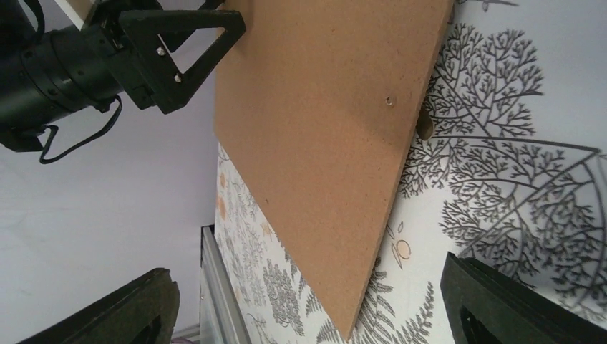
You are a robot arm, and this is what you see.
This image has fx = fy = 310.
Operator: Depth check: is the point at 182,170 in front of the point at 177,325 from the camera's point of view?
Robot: Yep
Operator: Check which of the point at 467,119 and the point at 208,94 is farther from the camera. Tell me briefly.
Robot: My answer is the point at 208,94.
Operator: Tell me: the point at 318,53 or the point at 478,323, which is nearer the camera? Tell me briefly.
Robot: The point at 478,323.
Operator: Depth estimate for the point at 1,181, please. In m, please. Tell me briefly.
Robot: 0.35 meters or so.
